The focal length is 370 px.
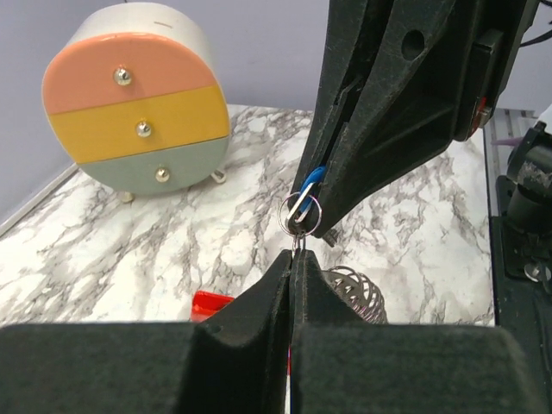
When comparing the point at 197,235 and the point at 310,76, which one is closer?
the point at 197,235

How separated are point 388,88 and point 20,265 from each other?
0.605 m

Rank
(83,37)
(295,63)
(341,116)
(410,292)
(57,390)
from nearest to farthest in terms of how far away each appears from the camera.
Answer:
1. (57,390)
2. (341,116)
3. (410,292)
4. (83,37)
5. (295,63)

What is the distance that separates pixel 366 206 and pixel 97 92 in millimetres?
394

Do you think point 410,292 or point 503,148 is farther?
point 503,148

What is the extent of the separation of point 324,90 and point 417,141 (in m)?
0.054

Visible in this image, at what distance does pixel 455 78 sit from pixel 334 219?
0.074m

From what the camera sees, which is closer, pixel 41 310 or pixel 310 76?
pixel 41 310

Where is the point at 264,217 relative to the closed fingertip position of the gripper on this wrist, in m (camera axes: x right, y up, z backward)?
(-0.024, 0.004, -0.419)

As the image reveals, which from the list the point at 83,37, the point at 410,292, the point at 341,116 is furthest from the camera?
the point at 83,37

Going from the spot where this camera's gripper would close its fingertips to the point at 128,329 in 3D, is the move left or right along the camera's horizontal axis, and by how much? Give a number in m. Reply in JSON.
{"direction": "left", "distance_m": 0.021}

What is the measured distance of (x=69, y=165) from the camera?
0.742 metres

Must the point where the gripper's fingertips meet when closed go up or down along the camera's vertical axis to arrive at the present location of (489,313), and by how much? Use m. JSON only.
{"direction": "down", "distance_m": 0.102}

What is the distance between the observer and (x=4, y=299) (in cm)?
52.1

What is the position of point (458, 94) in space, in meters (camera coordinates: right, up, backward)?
(0.074, 0.046, -0.144)

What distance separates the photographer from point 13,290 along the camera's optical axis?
53.1 centimetres

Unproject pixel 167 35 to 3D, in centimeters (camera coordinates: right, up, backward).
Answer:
(-13.5, 21.6, -48.6)

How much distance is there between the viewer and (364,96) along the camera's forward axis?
0.133m

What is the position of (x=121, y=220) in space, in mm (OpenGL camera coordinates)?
(-238, -21, -606)

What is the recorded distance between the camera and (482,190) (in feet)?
1.802

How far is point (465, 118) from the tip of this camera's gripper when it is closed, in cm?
9.6

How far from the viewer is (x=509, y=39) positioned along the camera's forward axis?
0.432 feet

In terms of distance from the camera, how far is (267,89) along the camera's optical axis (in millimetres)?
837

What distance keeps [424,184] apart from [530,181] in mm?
178

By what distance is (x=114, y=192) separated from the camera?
26.06 inches

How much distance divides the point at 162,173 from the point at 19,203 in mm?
283

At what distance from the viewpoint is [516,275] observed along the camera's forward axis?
0.426 m
